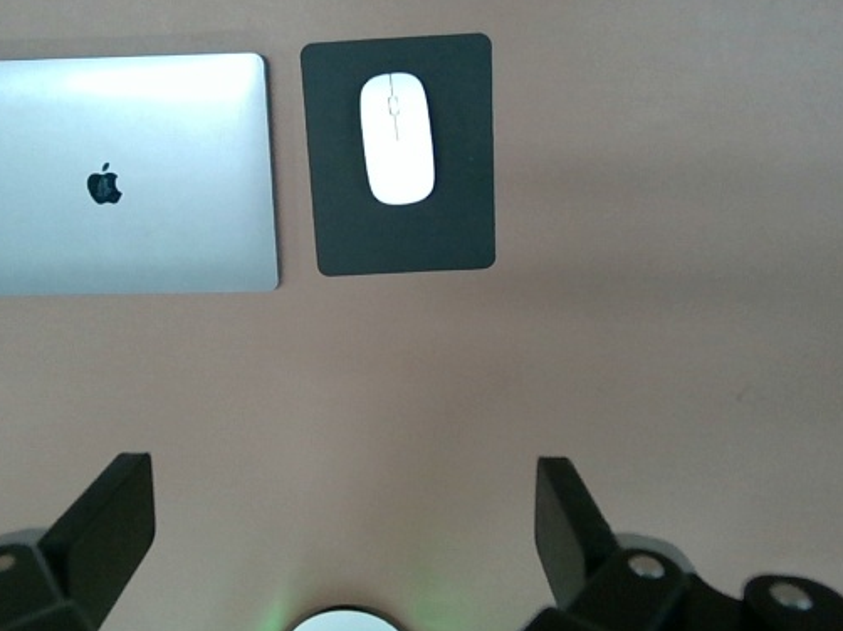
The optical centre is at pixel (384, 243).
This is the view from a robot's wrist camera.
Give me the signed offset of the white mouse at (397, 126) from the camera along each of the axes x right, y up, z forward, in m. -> (0.010, 0.098, 0.546)
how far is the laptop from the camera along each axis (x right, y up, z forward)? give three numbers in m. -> (-0.257, 0.062, 0.575)
